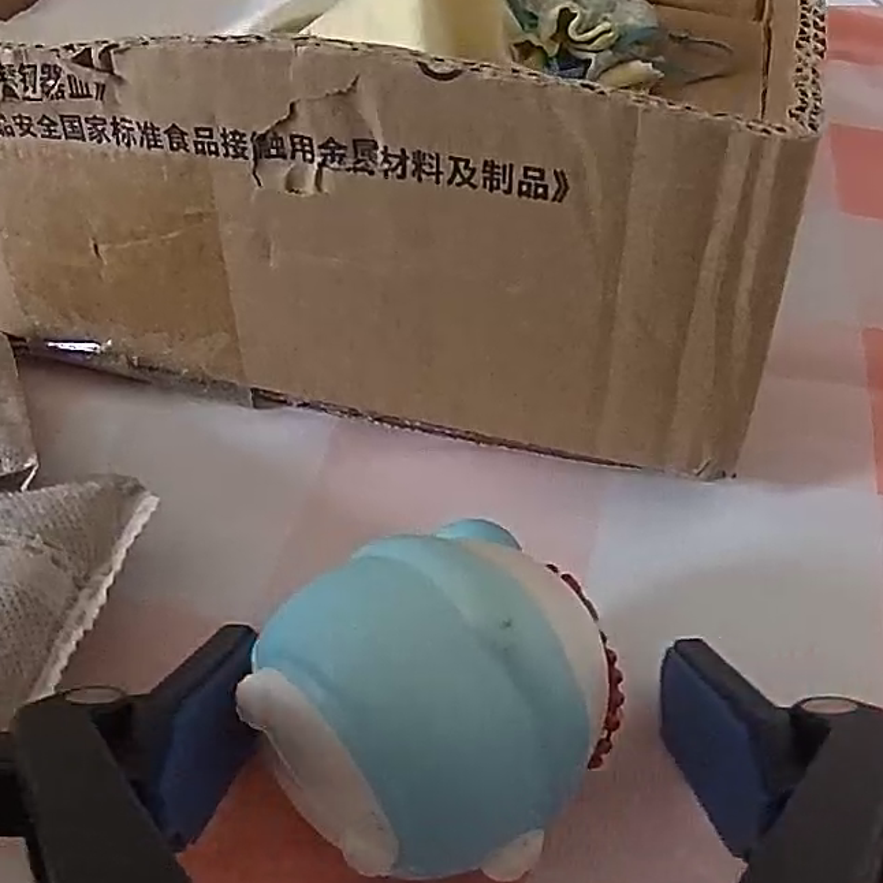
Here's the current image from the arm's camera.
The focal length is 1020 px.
width of the blue plush toy in scene (cm):
4.4
the blue plush toy at [435, 692] ↔ the cardboard box at [496, 254] distance (cm):
7.8
